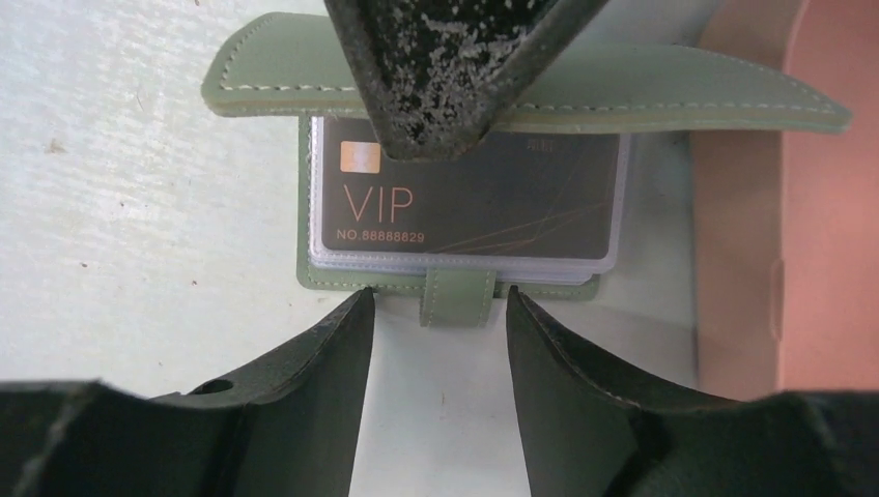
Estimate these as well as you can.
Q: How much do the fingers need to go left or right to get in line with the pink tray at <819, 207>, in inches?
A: right 6 inches
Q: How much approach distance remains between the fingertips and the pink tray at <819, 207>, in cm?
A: approximately 3 centimeters
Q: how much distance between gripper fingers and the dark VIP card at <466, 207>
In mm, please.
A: approximately 34 millimeters
